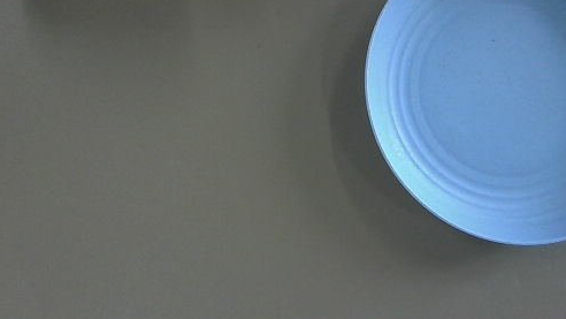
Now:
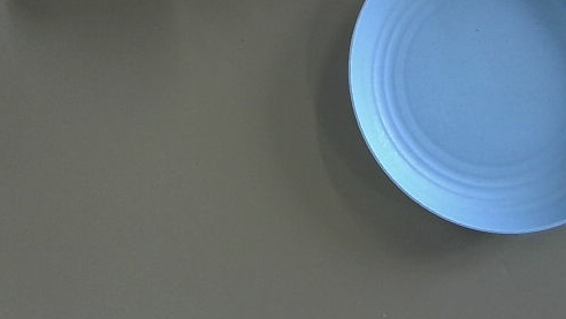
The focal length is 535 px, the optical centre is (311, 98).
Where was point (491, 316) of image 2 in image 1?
out of view
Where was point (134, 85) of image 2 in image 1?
[149, 90]
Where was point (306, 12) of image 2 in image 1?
[322, 19]
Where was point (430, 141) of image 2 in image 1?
[445, 150]
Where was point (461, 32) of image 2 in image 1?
[477, 42]
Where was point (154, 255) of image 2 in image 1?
[167, 260]
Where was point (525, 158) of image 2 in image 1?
[539, 169]
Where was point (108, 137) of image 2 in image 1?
[123, 142]
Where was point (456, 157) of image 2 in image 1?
[470, 167]
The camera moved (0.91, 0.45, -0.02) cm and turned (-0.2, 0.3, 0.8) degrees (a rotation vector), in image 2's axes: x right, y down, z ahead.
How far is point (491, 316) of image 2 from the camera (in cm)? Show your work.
In image 1: out of view, so can't triangulate
Depth: about 39.1 cm
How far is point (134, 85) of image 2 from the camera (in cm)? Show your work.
In image 1: (149, 90)
Lens distortion: small
Corrected for the turn = (149, 90) rotated by (0.2, -0.3, -0.8) degrees = (146, 90)
Disparity in x = 146 - 134 = 12 px
Pixels from centre = 146 - 311 = -165 px
Depth = (focal length * move right - pixels from centre * move ahead) / disparity = (535 * 0.91 - (-165) * (-0.02)) / 12 = (486.85 - 3.3) / 12 = 483.55 / 12 = 40.3 cm
